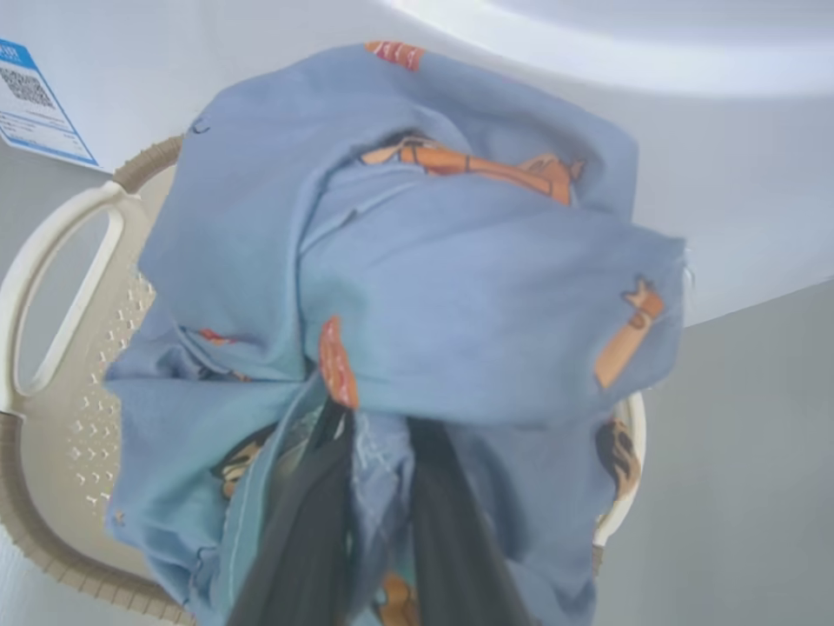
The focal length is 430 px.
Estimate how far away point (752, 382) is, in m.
0.407
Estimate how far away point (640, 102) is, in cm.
17.6
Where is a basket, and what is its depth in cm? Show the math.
Location: (53, 424)
Edges: (80, 193), (90, 593)
Apparent size = √((90 - 80)² + (593 - 193)²) = 400 px
True size ≈ 15.7 cm
Distance from the camera = focal length × true size / apparent size = 430 × 15.7 / 400 = 16.9 cm
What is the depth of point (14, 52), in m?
0.203
